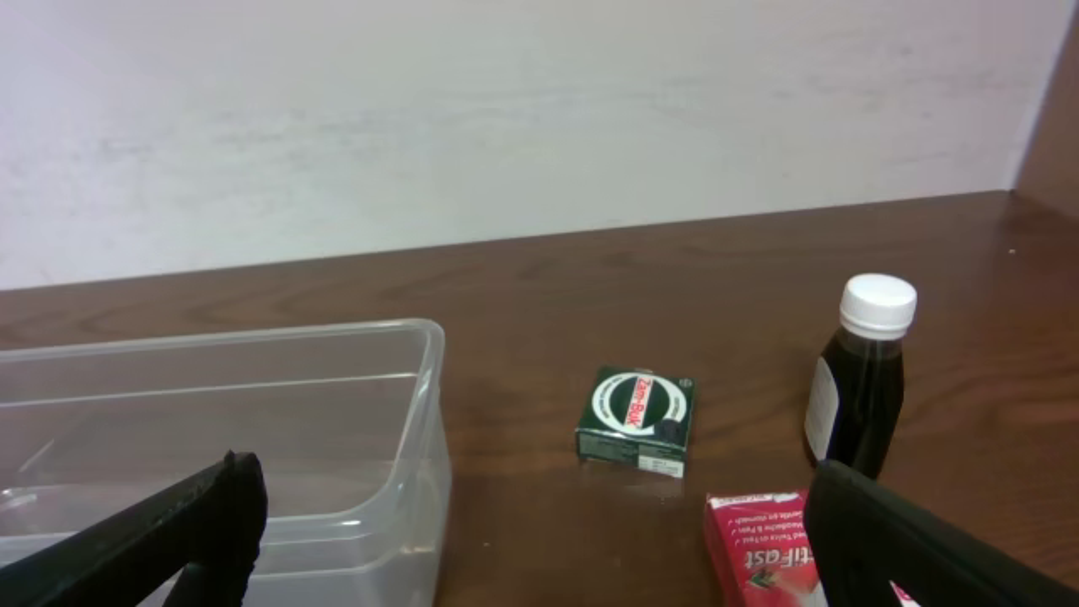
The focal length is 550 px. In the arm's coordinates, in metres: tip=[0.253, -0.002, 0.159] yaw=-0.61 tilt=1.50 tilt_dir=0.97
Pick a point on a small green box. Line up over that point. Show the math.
Small green box: at (638, 410)
Going straight down, the gripper lands: below the image
Gap right in the image ≈ 0.040 m
Gap up in the image ≈ 0.187 m
Image right, in the arm's axes = (cos(yaw), sin(yaw)) = (cos(-0.61), sin(-0.61)) = (0.820, -0.573)
Image up, in the arm's axes = (-sin(yaw), cos(yaw)) = (0.573, 0.820)
Move = gap right × image right + gap up × image up = 0.040 × (0.820, -0.573) + 0.187 × (0.573, 0.820) = (0.140, 0.130) m
Goal = tip + move = (0.253, -0.002) + (0.140, 0.130) = (0.393, 0.128) m
Distance to move = √(0.140² + 0.130²) = 0.191 m
Already lined up (within 0.02 m)? 0.191 ≥ 0.02, so no
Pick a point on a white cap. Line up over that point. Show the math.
White cap: at (879, 304)
Going straight down, the gripper lands: below the image
Gap right in the image ≈ 0.148 m
Gap up in the image ≈ 0.151 m
Image right, in the arm's axes = (cos(yaw), sin(yaw)) = (cos(-0.61), sin(-0.61)) = (0.820, -0.573)
Image up, in the arm's axes = (-sin(yaw), cos(yaw)) = (0.573, 0.820)
Move = gap right × image right + gap up × image up = 0.148 × (0.820, -0.573) + 0.151 × (0.573, 0.820) = (0.208, 0.039) m
Goal = tip + move = (0.253, -0.002) + (0.208, 0.039) = (0.461, 0.037) m
Distance to move = √(0.208² + 0.039²) = 0.212 m
Already lined up (within 0.02 m)? 0.212 ≥ 0.02, so no
